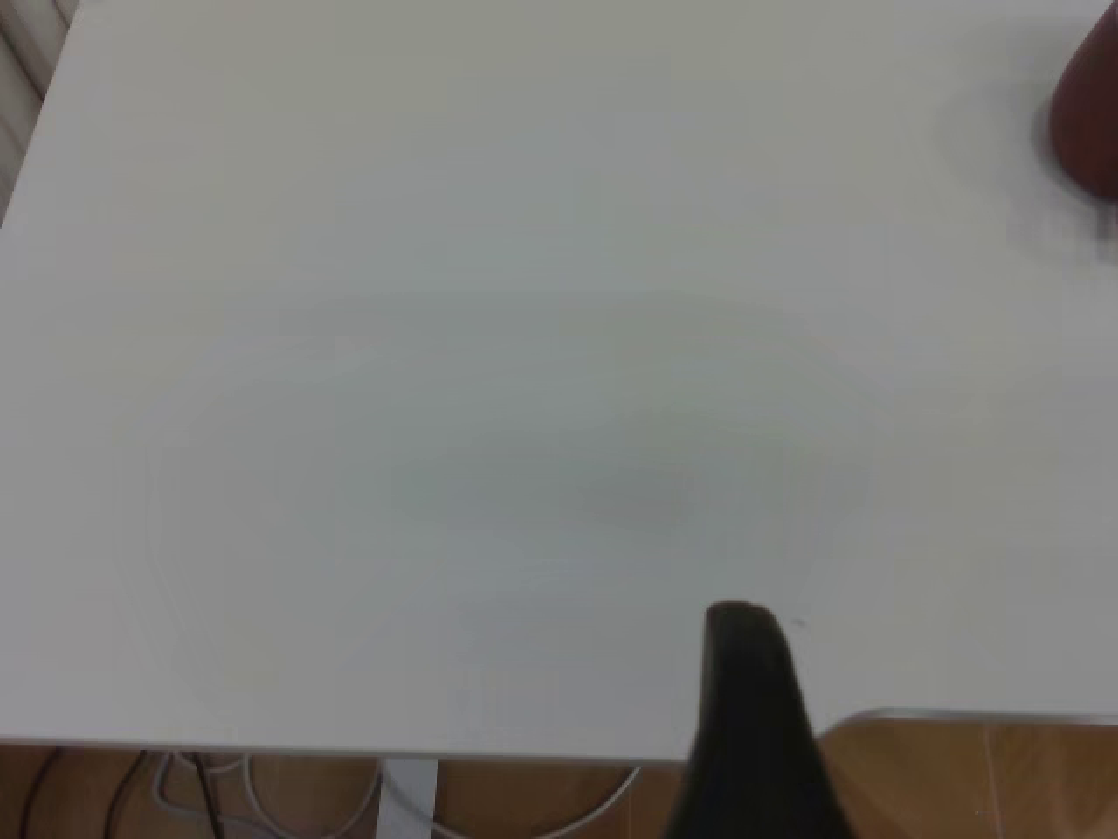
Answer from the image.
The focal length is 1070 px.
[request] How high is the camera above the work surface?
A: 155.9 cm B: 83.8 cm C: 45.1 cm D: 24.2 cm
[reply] C
